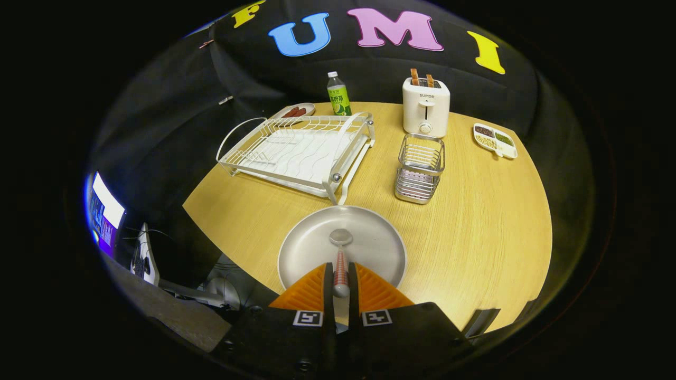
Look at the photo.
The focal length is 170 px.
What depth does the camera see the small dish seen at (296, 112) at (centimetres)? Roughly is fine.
66 centimetres
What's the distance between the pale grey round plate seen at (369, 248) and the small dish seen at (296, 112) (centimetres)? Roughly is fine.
71 centimetres
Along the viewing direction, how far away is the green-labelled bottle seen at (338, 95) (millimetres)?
452 millimetres
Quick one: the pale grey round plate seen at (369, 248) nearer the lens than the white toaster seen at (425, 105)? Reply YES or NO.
YES
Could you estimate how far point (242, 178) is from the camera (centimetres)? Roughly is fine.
46 centimetres
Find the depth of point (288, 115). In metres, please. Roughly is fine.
0.65 metres
